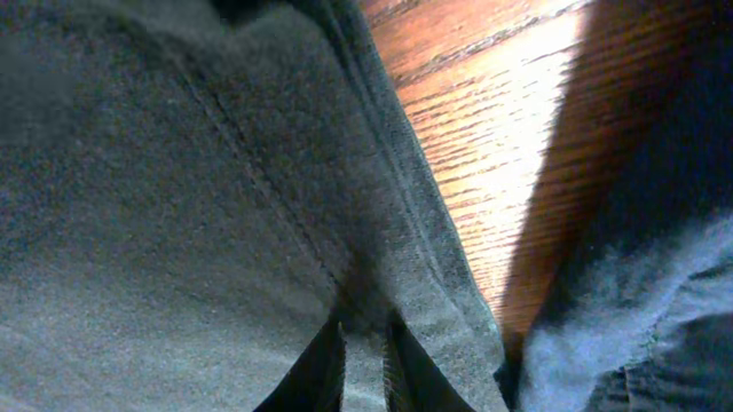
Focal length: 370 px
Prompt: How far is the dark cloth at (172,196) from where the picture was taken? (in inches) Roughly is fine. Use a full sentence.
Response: In this image, the depth of the dark cloth at (172,196) is roughly 3 in.

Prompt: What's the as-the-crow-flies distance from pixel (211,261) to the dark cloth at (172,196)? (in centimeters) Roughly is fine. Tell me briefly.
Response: Straight-line distance, pixel (211,261) to the dark cloth at (172,196): 2 cm.

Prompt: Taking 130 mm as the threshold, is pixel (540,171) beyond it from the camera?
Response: No

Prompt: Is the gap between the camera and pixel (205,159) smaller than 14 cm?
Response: Yes

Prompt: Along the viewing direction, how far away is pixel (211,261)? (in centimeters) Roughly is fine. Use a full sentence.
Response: The range from the camera to pixel (211,261) is 9 cm.

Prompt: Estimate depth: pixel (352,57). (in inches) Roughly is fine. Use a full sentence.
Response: Along the camera's viewing axis, pixel (352,57) is 2 in out.

